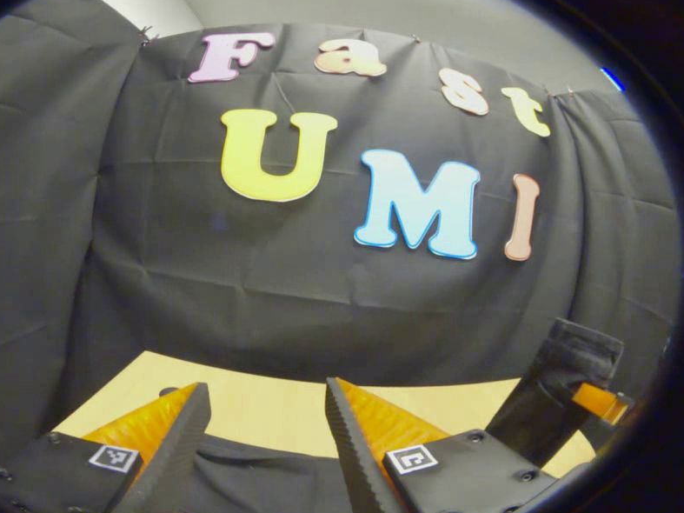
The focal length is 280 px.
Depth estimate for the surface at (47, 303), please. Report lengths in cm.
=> Approx. 54.0 cm.
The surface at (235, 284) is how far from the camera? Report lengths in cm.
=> Approx. 80.8 cm.
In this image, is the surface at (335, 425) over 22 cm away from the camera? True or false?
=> False.
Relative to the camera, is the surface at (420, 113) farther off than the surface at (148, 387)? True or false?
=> True.
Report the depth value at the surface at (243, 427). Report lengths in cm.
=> Approx. 42.6 cm.
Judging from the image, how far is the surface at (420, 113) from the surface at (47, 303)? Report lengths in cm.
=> Approx. 151.1 cm.
